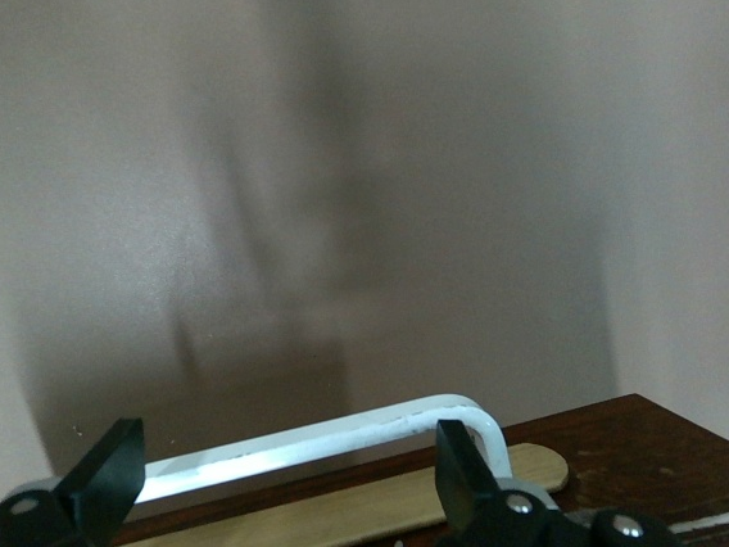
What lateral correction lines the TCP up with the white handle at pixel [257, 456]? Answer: 0.010 m to the left
